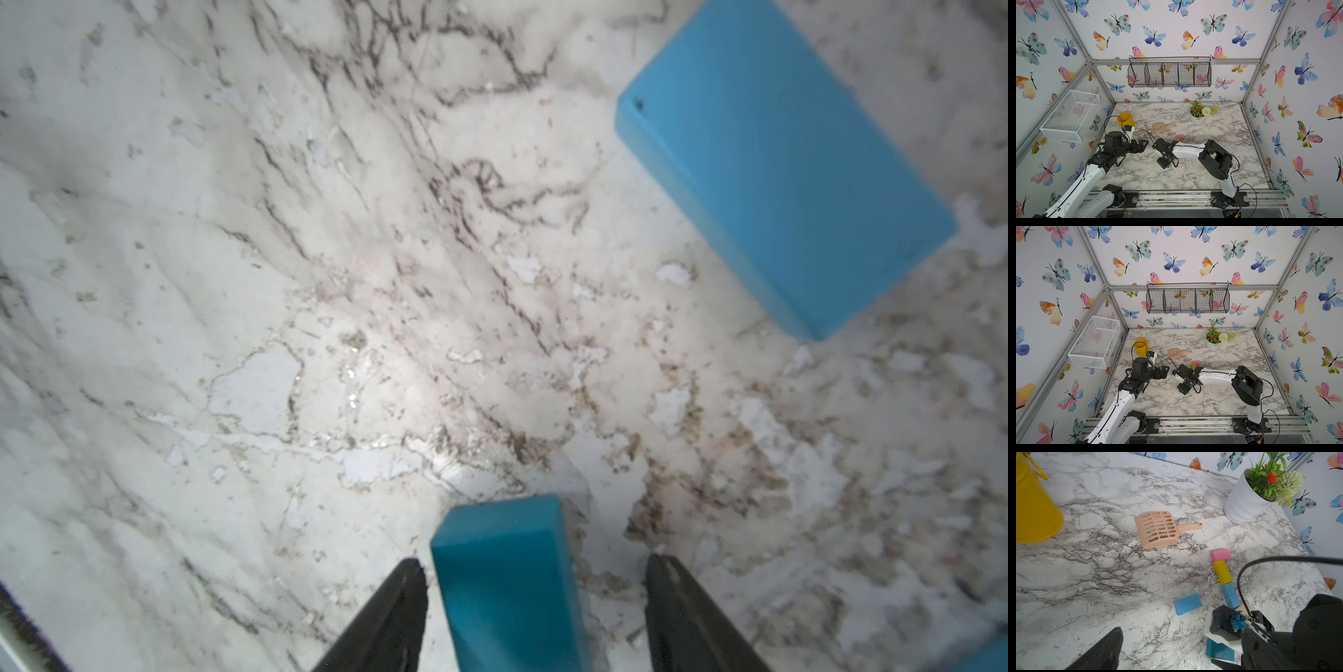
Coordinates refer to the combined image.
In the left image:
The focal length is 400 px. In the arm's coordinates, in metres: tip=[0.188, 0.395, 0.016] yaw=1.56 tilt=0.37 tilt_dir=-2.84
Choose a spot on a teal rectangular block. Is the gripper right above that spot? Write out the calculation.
Teal rectangular block: pixel (509, 608)
Spot straight below the gripper: (529, 585)
Gap right in the image ≈ -0.004 m
Gap up in the image ≈ -0.002 m
Image right, in the arm's axes = (cos(yaw), sin(yaw)) = (cos(1.56), sin(1.56)) = (0.011, 1.000)
Image up, in the arm's axes = (-sin(yaw), cos(yaw)) = (-1.000, 0.011)
Move = gap right × image right + gap up × image up = -0.004 × (0.011, 1.000) + (-0.002) × (-1.000, 0.011) = (0.002, -0.004) m
Target = tip + move = (0.188, 0.395) + (0.002, -0.004) = (0.190, 0.391) m
Length of the move = √(0.002² + (-0.004)²) = 0.004 m
Lined up (within 0.02 m)? 0.004 < 0.02, so yes
